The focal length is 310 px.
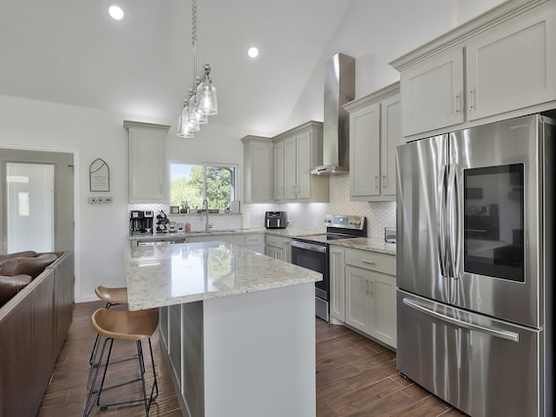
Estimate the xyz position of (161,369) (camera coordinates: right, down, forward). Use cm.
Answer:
(-96, 133, 259)

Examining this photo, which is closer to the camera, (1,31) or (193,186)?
(1,31)

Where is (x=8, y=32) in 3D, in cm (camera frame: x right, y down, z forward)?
(-299, -195, 353)

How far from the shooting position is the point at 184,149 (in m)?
5.08

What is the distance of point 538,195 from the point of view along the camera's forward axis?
5.17 ft

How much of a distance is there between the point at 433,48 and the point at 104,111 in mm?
4310

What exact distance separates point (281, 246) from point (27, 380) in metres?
3.18

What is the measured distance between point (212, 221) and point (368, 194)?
2.92 meters

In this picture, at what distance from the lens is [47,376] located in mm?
2319

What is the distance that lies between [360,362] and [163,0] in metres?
4.30

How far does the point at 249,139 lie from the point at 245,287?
415 centimetres

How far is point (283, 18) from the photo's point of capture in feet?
13.5

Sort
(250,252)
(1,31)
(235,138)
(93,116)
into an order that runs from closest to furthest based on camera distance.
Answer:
(250,252) < (1,31) < (93,116) < (235,138)

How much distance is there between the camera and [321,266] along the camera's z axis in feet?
11.9

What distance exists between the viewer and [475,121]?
1.97 meters

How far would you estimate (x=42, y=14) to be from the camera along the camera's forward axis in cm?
344

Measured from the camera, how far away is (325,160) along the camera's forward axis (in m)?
4.14

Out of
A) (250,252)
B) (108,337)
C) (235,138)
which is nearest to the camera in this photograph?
(108,337)

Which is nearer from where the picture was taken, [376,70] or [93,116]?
[376,70]

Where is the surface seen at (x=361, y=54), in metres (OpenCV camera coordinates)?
(1.09, -1.99, 3.96)

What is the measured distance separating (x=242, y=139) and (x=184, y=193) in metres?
1.37

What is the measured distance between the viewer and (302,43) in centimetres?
449

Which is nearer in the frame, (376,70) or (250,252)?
(250,252)
